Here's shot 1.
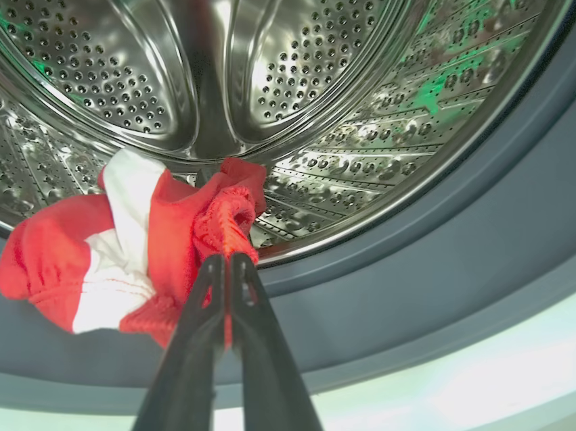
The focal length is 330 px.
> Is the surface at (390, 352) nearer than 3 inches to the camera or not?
nope
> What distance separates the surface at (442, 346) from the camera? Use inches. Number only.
5.8
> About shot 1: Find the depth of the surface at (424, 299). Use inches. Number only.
6.3
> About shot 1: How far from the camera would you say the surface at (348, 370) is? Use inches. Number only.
6.2
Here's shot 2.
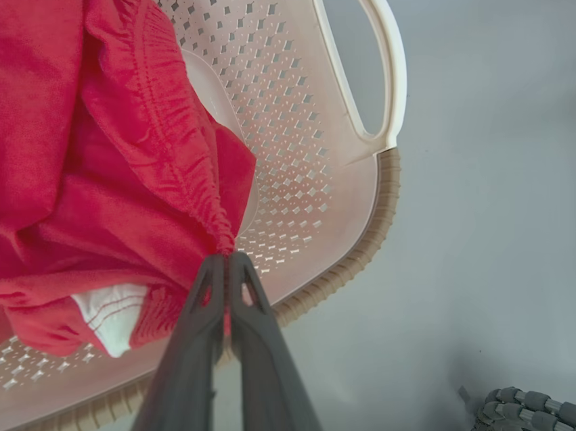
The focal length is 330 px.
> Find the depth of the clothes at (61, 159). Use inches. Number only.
4.9
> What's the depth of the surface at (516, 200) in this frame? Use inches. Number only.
19.6
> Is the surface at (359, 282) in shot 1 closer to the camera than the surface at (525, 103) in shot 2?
yep
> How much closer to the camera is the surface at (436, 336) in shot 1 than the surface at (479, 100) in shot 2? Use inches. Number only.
12.9
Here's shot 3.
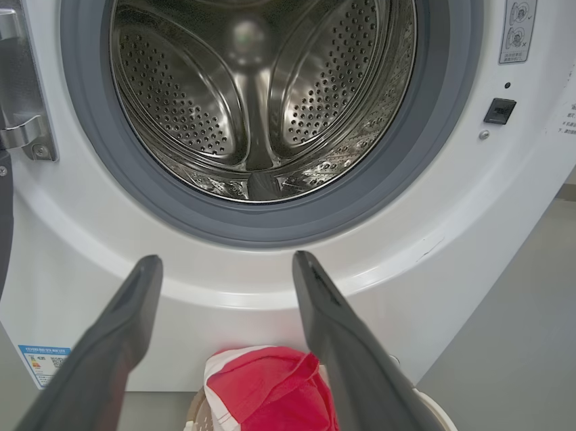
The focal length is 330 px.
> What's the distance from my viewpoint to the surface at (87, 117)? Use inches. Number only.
9.2
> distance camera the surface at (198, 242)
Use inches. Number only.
13.1
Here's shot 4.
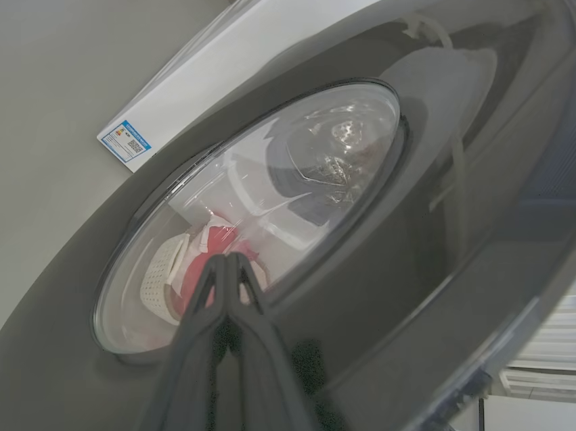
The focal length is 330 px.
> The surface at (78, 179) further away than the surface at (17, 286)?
yep
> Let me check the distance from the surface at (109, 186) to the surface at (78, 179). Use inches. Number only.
2.2
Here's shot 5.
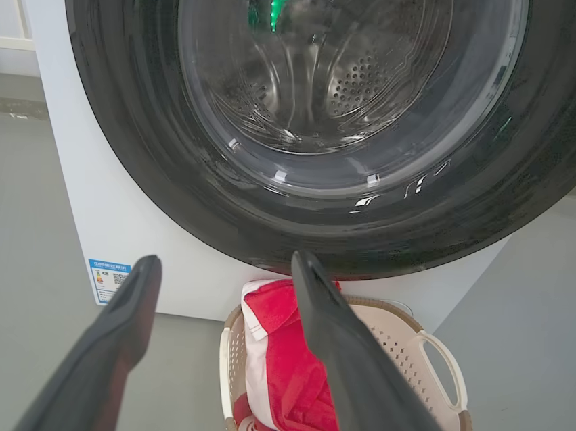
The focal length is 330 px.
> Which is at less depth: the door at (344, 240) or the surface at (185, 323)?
door at (344, 240)
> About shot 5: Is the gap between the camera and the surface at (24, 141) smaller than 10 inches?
nope
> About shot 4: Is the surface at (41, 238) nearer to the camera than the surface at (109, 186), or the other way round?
surface at (41, 238)
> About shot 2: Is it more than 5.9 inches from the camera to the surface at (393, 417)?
yep
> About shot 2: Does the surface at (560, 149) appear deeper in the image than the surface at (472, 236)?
yep
